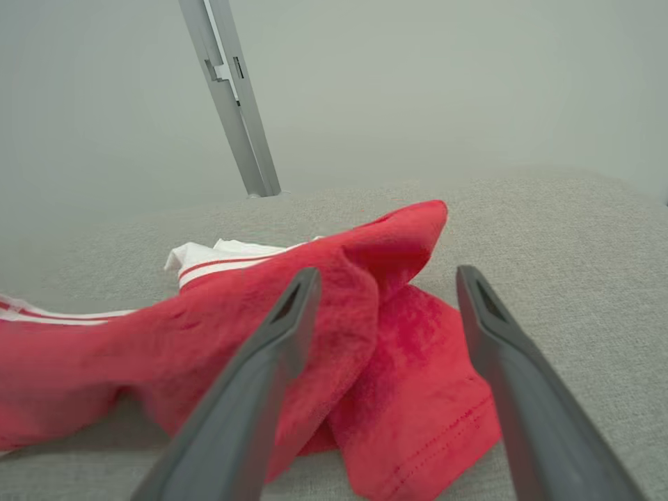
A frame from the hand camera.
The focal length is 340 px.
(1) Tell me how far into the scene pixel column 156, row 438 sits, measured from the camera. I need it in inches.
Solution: 7.7
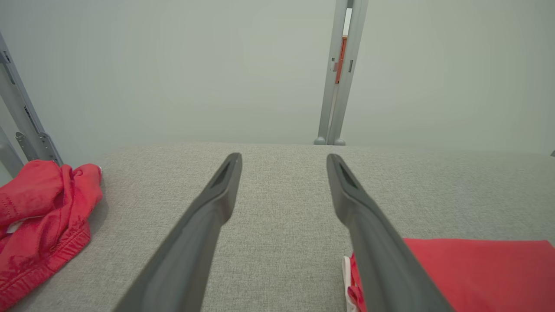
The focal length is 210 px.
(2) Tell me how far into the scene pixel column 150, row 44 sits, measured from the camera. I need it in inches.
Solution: 23.4
